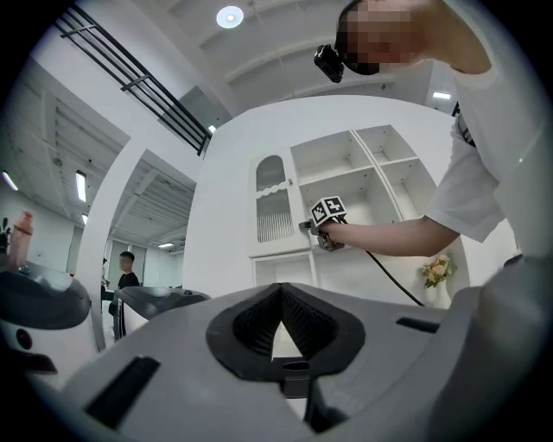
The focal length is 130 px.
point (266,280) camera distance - 661 millimetres
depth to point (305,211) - 636 millimetres
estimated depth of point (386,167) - 530 millimetres
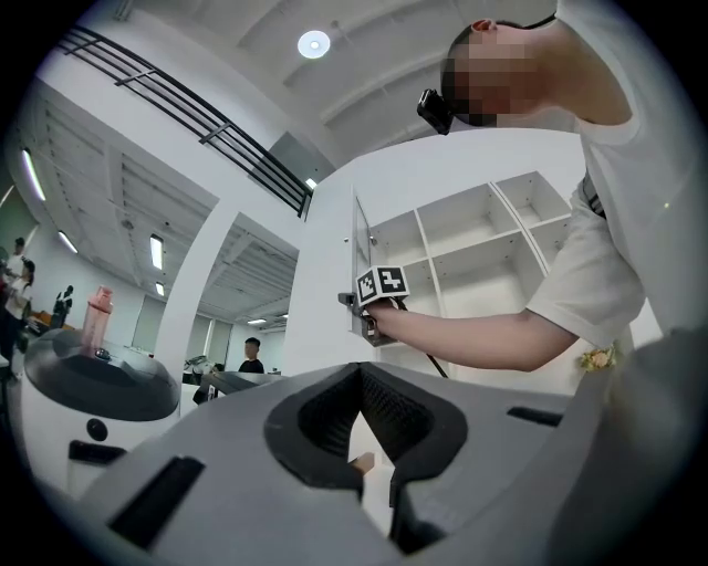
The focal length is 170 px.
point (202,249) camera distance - 1001 millimetres
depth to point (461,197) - 725 millimetres
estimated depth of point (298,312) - 1457 millimetres
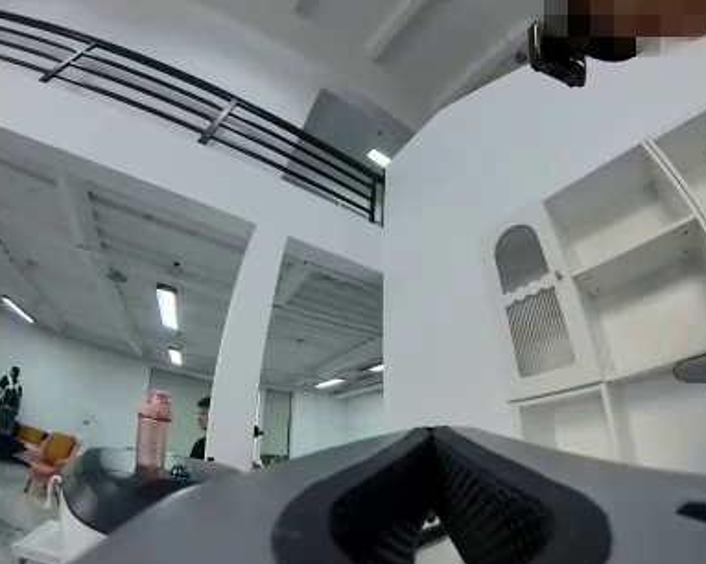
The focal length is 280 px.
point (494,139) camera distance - 1515 millimetres
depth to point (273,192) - 1951 millimetres
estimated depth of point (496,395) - 1010 millimetres
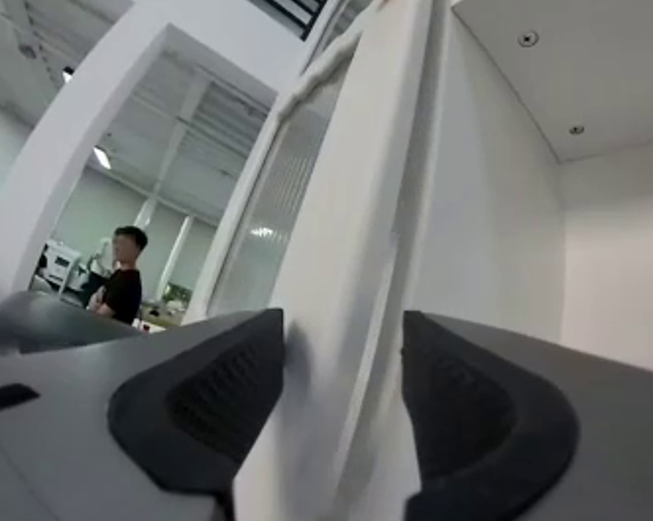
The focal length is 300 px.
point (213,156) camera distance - 3247 millimetres
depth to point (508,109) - 193 millimetres
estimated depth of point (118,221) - 5382 millimetres
